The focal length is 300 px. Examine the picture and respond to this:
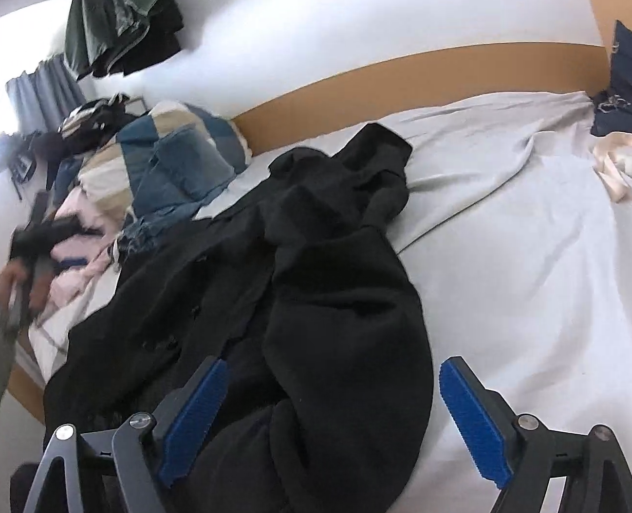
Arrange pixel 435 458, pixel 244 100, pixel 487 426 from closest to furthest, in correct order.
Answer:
pixel 487 426
pixel 435 458
pixel 244 100

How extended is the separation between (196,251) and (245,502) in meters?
0.277

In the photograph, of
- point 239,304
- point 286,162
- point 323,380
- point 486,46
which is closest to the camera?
point 323,380

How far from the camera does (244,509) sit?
0.312ft

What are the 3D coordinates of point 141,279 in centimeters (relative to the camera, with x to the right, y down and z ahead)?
(-21.2, 2.4, 31.8)

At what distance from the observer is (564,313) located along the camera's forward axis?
14.3 centimetres

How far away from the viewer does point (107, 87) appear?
1.406 m

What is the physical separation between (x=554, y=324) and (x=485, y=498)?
11.5 cm

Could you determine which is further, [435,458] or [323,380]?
[323,380]

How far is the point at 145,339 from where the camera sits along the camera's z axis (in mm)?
276

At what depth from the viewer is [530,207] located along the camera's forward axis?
25.2cm

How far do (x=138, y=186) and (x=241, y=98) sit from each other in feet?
2.085

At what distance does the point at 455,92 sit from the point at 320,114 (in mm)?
514

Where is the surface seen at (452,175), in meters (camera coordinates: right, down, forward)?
(0.178, -0.109, 0.356)

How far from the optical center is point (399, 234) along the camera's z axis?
11.56 inches

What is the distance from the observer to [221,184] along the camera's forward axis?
936 mm

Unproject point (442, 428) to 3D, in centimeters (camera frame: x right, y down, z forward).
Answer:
(6.4, 8.7, 12.5)

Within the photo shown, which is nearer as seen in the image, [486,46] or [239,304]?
[239,304]

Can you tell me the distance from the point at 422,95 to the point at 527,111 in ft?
1.273

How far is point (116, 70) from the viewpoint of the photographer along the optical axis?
1.039 meters

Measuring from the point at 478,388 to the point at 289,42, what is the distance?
1250 millimetres

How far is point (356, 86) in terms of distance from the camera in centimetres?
96.4

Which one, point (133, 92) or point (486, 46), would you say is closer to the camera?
point (486, 46)
